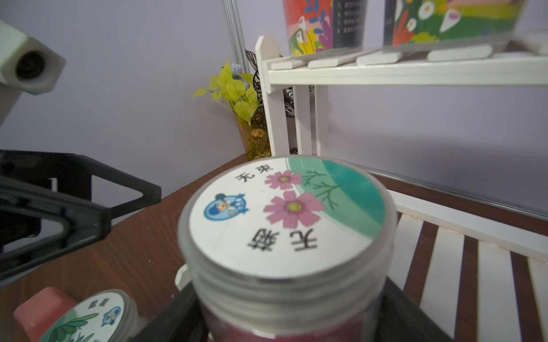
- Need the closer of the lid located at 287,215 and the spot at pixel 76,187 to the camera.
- Going with the lid located at 287,215.
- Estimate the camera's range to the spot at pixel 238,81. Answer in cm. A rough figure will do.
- Estimated at 48 centimetres.
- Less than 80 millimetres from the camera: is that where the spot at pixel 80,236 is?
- Nope
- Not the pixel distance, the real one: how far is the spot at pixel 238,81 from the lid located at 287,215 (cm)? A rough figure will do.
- Somewhere around 49 centimetres.
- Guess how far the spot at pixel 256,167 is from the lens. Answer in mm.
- 92 millimetres or so.
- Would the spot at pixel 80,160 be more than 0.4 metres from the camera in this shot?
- Nope
